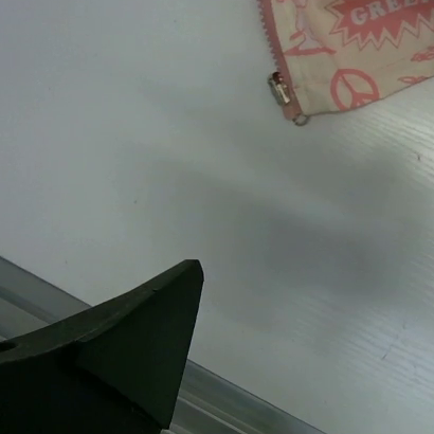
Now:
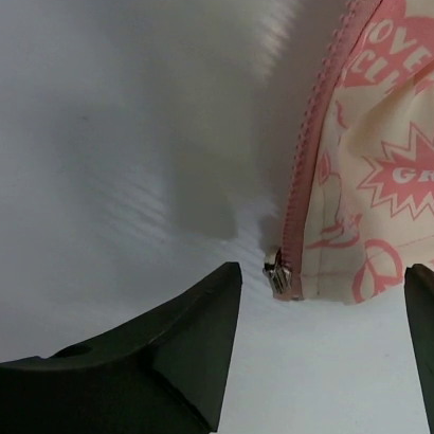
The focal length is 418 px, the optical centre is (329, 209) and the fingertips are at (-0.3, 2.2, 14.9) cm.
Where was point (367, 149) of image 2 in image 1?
out of view
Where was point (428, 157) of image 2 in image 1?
out of view
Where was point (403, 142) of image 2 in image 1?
out of view
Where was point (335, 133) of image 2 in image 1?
out of view
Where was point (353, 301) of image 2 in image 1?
[337, 108]
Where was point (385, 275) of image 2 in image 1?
[363, 92]
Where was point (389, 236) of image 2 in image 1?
[362, 66]
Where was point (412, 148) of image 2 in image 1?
out of view
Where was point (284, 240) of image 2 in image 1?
[276, 65]
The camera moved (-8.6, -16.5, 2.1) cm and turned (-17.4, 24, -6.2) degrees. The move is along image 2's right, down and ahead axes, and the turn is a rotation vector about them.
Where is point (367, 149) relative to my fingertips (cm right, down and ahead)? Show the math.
Same point in image 1: out of view, so can't triangulate
Depth by eye ≈ 14.7 cm
Right of the camera = (x − centre x) × depth ÷ focal length = (367 − 329) × 14.7 ÷ 418 = 1.3 cm
Down from the camera = (y − centre y) × depth ÷ focal length = (149 − 209) × 14.7 ÷ 418 = -2.1 cm
From the fingertips = (right, down, depth) − fingertips = (1.3, -2.1, 14.7) − (-0.3, 2.2, 14.9) = (1.6, -4.3, -0.2) cm
Would closing now pinch that exact spot? no
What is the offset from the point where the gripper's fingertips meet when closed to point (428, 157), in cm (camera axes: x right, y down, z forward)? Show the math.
Same point in image 1: out of view, so can't triangulate
Depth by eye ≈ 14.5 cm
Right of the camera = (x − centre x) × depth ÷ focal length = (428 − 329) × 14.5 ÷ 418 = 3.4 cm
Down from the camera = (y − centre y) × depth ÷ focal length = (157 − 209) × 14.5 ÷ 418 = -1.8 cm
From the fingertips = (right, down, depth) − fingertips = (3.4, -1.8, 14.5) − (-0.3, 2.2, 14.9) = (3.7, -4.0, -0.4) cm
Would closing now pinch that exact spot? no
